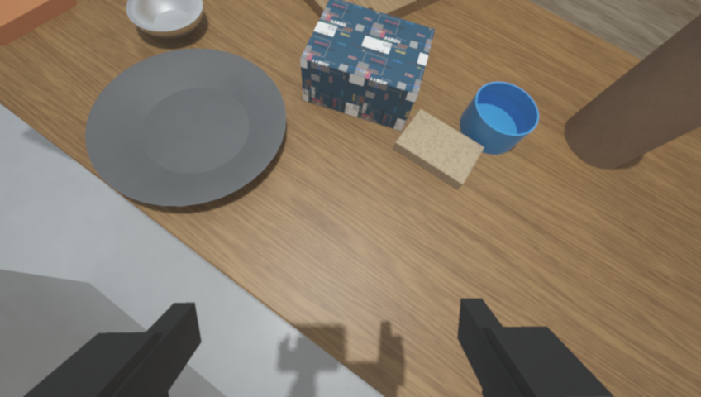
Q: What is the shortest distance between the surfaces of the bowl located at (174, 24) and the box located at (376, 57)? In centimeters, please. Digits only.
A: 14.6
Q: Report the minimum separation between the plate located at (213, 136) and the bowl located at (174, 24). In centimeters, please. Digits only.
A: 2.4
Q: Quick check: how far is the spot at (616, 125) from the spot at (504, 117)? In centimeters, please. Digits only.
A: 10.7
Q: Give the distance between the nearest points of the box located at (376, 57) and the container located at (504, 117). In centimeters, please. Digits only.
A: 6.5
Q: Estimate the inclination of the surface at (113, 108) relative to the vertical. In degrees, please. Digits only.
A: 66
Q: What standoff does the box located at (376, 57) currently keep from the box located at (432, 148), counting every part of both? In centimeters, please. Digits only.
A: 0.4
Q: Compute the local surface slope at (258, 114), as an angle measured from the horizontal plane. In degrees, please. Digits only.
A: 23
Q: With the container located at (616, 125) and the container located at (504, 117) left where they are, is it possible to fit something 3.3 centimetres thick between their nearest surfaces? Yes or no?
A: yes
